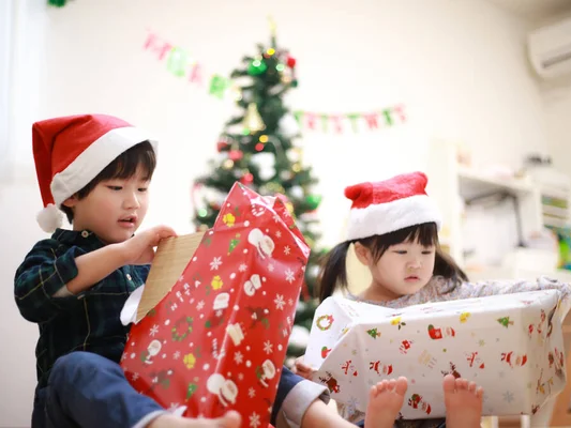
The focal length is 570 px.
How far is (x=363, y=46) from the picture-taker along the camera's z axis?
330 cm

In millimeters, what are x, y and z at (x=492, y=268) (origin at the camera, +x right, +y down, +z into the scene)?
(1187, 311, 3256)

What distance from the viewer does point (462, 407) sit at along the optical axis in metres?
0.92

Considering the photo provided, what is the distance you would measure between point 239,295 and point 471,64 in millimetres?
3479

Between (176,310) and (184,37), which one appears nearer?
(176,310)

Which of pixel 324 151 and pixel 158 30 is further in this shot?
pixel 324 151

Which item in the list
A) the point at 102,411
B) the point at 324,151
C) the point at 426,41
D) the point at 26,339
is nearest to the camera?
the point at 102,411

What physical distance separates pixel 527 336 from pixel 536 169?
3.18 m

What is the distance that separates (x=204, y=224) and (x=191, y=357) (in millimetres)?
1288

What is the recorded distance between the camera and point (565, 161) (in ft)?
13.3

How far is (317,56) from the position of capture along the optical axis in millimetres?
3089

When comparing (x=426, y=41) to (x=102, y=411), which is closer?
(x=102, y=411)

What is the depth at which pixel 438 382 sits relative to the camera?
973mm

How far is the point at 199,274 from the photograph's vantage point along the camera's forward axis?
33.6 inches

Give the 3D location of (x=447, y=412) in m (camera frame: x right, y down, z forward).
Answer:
(0.27, 0.33, 0.93)

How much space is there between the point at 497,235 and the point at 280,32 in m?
1.91

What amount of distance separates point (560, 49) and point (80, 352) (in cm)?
385

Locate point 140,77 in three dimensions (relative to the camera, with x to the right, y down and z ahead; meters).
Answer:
(-0.62, -0.59, 2.43)

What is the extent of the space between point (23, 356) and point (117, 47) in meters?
1.29

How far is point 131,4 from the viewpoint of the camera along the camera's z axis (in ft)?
8.08

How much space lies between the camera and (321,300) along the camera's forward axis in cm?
152

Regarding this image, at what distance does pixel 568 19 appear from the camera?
146 inches

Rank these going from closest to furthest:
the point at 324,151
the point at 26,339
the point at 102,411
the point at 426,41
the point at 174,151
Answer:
the point at 102,411, the point at 26,339, the point at 174,151, the point at 324,151, the point at 426,41
